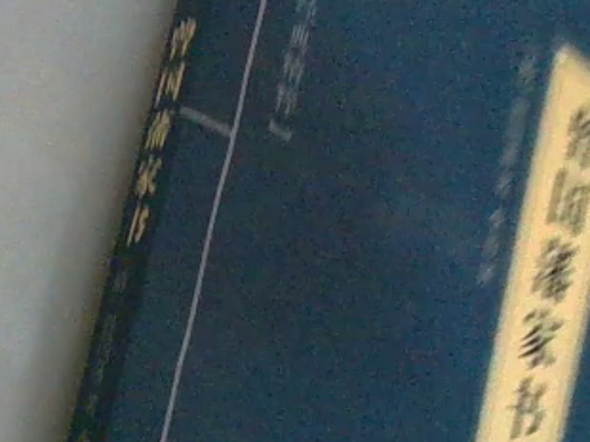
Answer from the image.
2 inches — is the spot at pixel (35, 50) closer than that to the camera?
No.
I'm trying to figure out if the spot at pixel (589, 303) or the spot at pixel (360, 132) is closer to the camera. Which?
spot at pixel (360, 132)
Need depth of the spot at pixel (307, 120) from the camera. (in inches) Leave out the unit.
4.8
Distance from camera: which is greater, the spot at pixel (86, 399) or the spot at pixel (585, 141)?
spot at pixel (585, 141)
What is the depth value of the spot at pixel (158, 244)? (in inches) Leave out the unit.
3.9
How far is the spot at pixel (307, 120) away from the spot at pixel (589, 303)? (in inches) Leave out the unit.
3.7
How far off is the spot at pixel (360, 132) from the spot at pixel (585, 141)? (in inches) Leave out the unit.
2.8
